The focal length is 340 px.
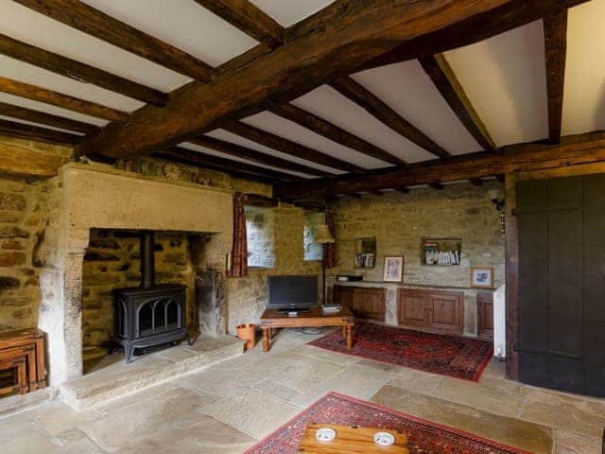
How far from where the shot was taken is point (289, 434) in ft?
7.79

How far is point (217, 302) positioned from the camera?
4289mm

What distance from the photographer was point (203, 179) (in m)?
4.24

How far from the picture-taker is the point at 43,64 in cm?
179

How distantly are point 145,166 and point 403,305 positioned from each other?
421 centimetres

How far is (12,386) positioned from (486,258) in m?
5.58

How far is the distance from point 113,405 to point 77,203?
173 centimetres

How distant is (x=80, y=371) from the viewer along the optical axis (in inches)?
119

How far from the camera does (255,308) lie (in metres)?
5.01

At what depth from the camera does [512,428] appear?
8.02 feet

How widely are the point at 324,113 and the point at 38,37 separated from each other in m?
1.75

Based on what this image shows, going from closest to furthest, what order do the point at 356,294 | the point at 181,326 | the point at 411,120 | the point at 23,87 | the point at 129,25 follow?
1. the point at 129,25
2. the point at 23,87
3. the point at 411,120
4. the point at 181,326
5. the point at 356,294

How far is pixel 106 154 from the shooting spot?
2912 millimetres

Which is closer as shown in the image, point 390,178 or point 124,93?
point 124,93

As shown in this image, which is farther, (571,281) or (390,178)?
(390,178)

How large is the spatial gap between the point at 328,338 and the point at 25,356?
332 cm

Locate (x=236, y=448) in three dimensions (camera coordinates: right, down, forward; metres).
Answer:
(-0.43, 1.45, 2.24)

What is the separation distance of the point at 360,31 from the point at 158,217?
9.36 feet

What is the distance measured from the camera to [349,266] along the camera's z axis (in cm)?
630

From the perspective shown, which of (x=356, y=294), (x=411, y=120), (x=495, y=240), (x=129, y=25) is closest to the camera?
(x=129, y=25)

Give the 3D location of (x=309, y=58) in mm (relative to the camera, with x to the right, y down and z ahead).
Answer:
(32, -759, 1537)

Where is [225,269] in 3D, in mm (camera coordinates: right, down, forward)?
(-988, 539, 4379)
